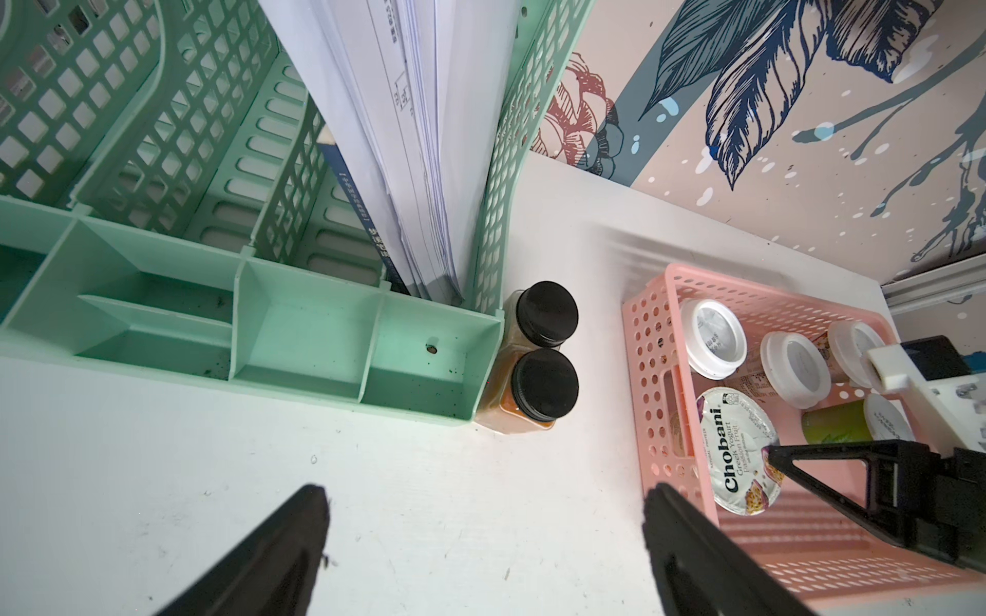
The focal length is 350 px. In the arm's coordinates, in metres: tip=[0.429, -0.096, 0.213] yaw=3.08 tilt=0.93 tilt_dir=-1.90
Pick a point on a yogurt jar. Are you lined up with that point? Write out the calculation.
Yogurt jar: at (737, 428)
Where the gripper would land, going straight down: (400, 477)
Offset right in the image: about 0.273 m
Offset up in the image: about 0.033 m
Image right, in the arm's axes = (cos(yaw), sin(yaw)) = (cos(3.08), sin(3.08)) = (-0.998, 0.062)
Image up, in the arm's axes = (-sin(yaw), cos(yaw)) = (-0.062, -0.998)
Move = offset right * image right + offset up * image up = 0.273 * (-0.998, 0.062) + 0.033 * (-0.062, -0.998) = (-0.275, -0.016) m
New position = tip + move = (0.429, -0.096) + (-0.275, -0.016) = (0.154, -0.112) m
Distance to move = sqrt((-0.275)^2 + (-0.016)^2) = 0.275 m
Lined up (within 0.02 m)? 0.275 >= 0.02, so no
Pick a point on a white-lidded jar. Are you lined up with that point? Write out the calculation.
White-lidded jar: at (714, 334)
Where the gripper would land, going straight down: (400, 477)
Offset right in the image: about 0.271 m
Offset up in the image: about 0.111 m
Image right, in the arm's axes = (cos(yaw), sin(yaw)) = (cos(3.08), sin(3.08)) = (-0.998, 0.062)
Image up, in the arm's axes = (-sin(yaw), cos(yaw)) = (-0.062, -0.998)
Move = offset right * image right + offset up * image up = 0.271 * (-0.998, 0.062) + 0.111 * (-0.062, -0.998) = (-0.277, -0.094) m
New position = tip + move = (0.429, -0.096) + (-0.277, -0.094) = (0.152, -0.190) m
Distance to move = sqrt((-0.277)^2 + (-0.094)^2) = 0.293 m
Lined up (within 0.02 m)? 0.293 >= 0.02, so no
